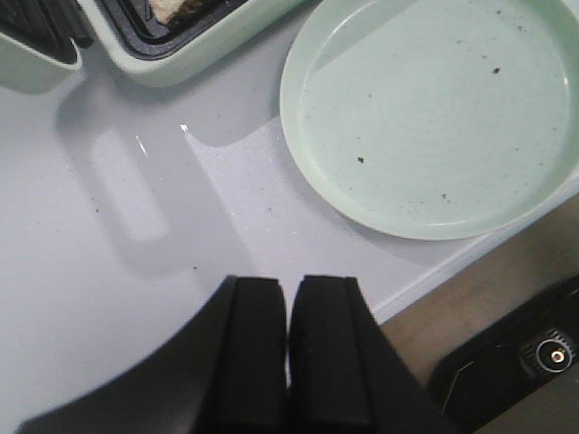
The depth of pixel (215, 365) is 80 millimeters.
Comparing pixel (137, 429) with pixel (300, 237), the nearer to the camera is pixel (137, 429).
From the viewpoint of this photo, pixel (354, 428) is 71 millimeters away.
